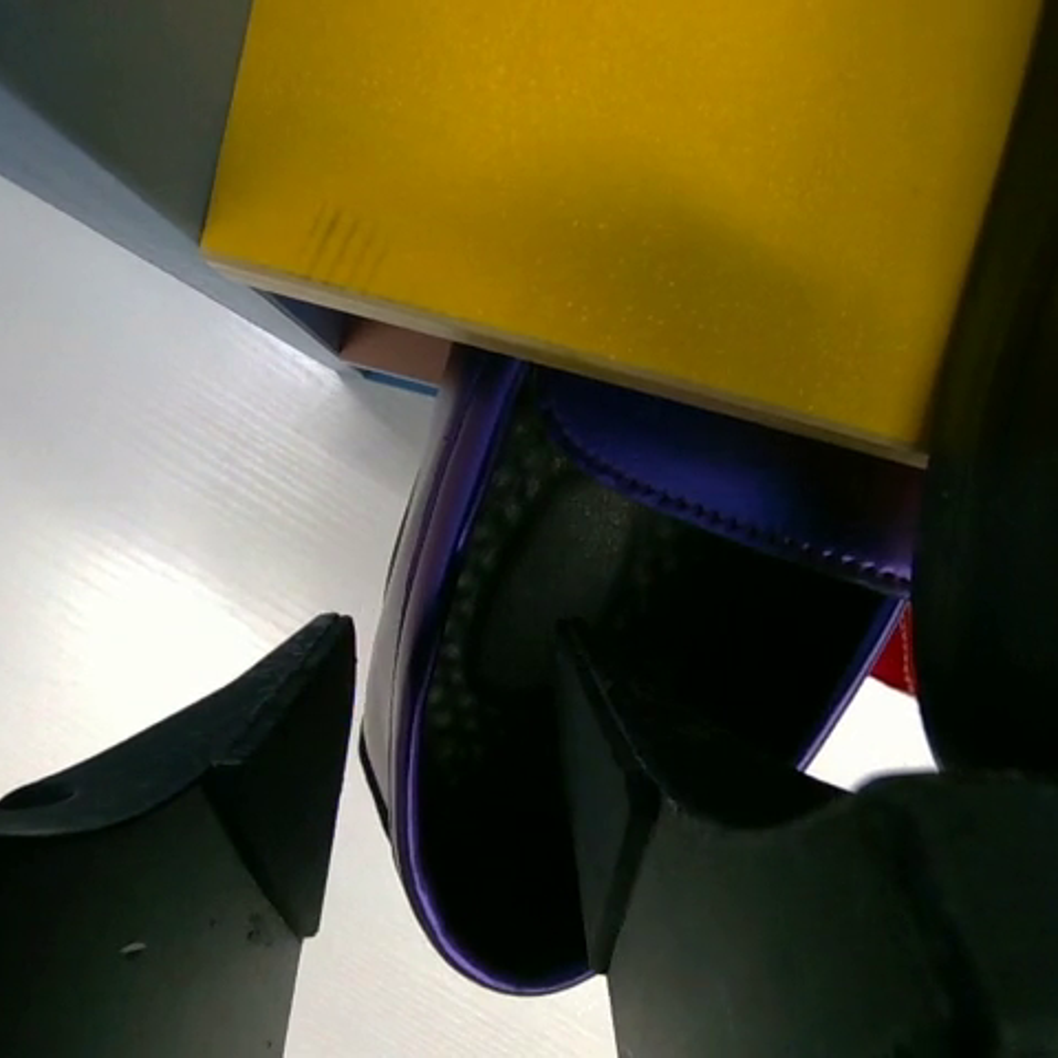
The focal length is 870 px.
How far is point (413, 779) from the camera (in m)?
0.14
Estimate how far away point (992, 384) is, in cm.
6.3
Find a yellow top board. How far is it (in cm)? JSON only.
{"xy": [713, 203], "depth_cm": 6.7}
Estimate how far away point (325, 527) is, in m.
0.34
